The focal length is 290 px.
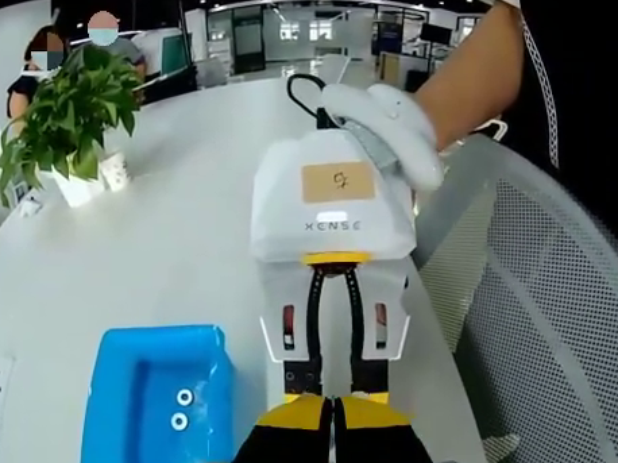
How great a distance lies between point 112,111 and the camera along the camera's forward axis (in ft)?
1.37

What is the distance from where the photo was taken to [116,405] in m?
0.17

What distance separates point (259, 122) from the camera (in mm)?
765

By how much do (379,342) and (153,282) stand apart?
0.28 meters

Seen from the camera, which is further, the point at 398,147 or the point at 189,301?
the point at 189,301

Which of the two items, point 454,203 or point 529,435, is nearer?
point 529,435

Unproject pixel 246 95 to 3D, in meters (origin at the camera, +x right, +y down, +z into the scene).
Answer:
(-0.278, -0.600, 1.126)

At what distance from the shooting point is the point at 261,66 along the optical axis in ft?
16.31

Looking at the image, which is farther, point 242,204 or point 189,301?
point 242,204

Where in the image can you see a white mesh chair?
[568, 350]

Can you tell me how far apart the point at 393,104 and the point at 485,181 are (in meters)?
0.23

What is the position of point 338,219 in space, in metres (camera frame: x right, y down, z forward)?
(0.010, -0.004, 0.098)

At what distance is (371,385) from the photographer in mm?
147

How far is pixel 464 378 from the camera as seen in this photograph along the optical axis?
23.9cm

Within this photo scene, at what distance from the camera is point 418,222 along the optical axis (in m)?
0.34

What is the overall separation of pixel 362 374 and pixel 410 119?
0.449 ft

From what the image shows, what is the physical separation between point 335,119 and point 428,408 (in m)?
0.22

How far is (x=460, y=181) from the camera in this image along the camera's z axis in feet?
0.95
